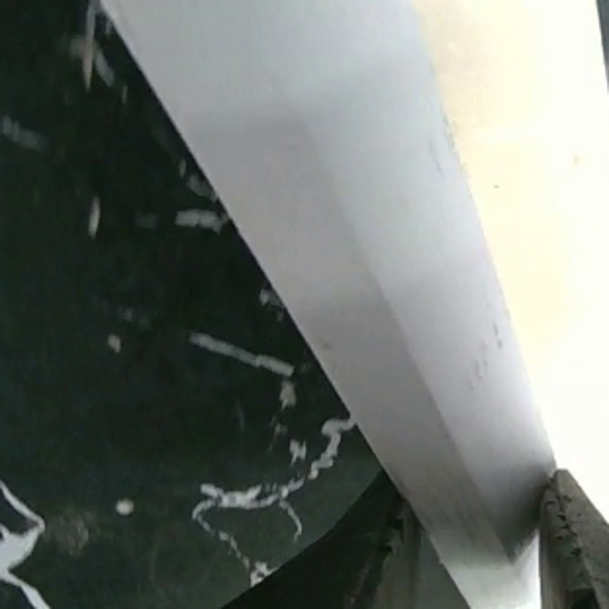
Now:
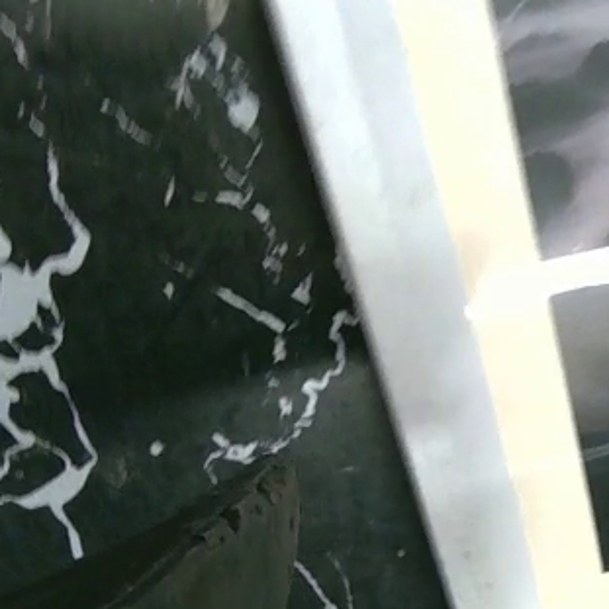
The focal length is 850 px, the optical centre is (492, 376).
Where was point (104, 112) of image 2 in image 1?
out of view
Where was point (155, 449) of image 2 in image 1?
[123, 507]
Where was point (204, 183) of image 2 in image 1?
[151, 201]
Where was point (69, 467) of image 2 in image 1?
[7, 535]
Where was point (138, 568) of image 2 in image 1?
on the gripper
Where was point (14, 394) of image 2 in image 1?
out of view
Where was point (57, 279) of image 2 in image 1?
out of view
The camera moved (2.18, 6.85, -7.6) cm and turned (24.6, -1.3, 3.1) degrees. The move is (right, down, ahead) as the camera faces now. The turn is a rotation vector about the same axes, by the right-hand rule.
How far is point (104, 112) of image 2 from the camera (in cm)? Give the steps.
Match in image 1: out of view, so can't triangulate
Estimated depth ≈ 17.2 cm
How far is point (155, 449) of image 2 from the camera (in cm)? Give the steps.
Match in image 1: (123, 507)
Lens distortion: small
With the camera's turn undone = (123, 507) rotated by (-24.6, 1.3, -3.1) degrees = (99, 957)
Parallax in y = 957 - 449 = 508 px
Pixels from centre = 957 - 376 = 581 px
Depth = (focal length * move down - pixels from centre * move ahead) / parallax = (850 * 6.85 - 581 * (-7.6)) / 508 = (5822.5 - (-4415.6)) / 508 = 10238.1 / 508 = 20.2 cm
